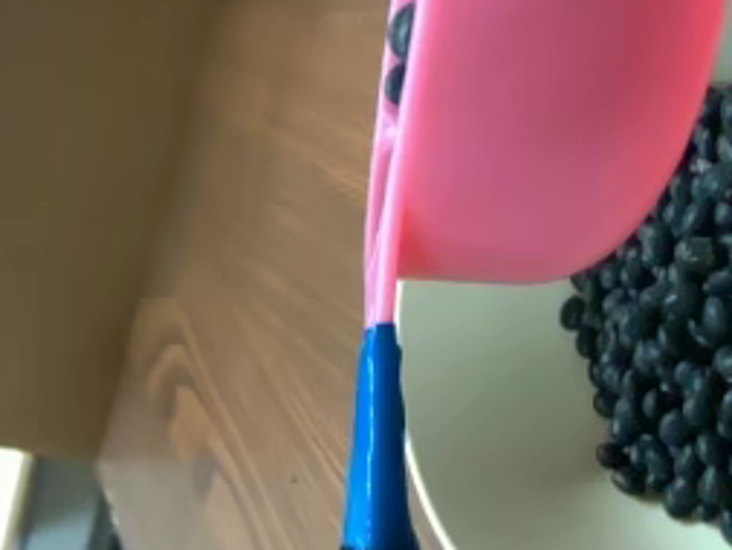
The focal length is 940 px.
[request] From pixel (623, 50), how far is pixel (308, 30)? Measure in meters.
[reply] The distance is about 0.593 meters.
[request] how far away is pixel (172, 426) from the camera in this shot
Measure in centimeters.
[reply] Looks like 80.8 centimeters.
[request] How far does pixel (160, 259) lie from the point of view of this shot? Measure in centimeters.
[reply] About 92.4 centimeters from the camera.
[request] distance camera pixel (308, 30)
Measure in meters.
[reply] Depth: 0.672 meters.
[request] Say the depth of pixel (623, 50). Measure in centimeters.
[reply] 10.3 centimeters, roughly.
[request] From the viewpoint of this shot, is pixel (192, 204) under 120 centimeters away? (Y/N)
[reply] Y
